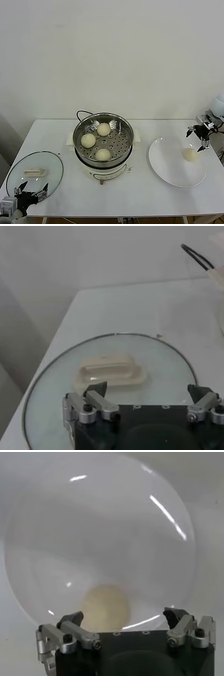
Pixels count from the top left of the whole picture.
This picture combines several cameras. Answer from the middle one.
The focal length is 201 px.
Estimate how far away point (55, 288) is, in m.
0.65
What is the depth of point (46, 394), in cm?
34.0
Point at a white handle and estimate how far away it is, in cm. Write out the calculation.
Location: (108, 370)
Opposite edges: (76, 377), (140, 366)
Apparent span = √((140 − 76)² + (377 − 366)²) = 65 px
Real span ≈ 10.5 cm
Distance = focal length × real span / apparent span = 201 × 10.5 / 65 = 32.5 cm
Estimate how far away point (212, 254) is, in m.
0.60
